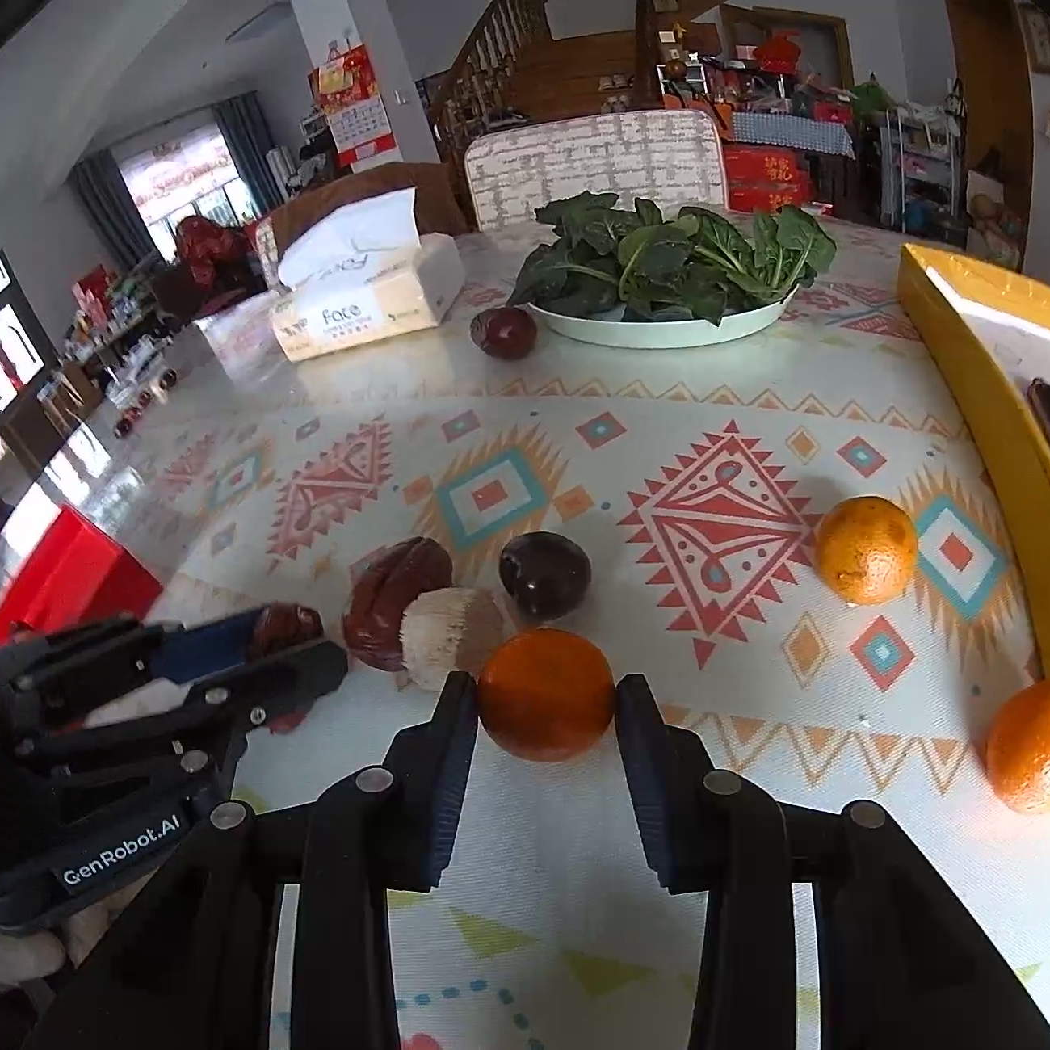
Which half of the photo should I crop off to remove the tissue box at (x=367, y=296), left or right?
left
If the photo were read like a map with north at the top, which of the red fruit at (x=506, y=333) or the orange at (x=547, y=683) would be further north?
the red fruit
Which would hide a smaller part of the camera image when carried close to the lens, the orange at (x=547, y=683) or the tissue box at (x=367, y=296)?
the orange
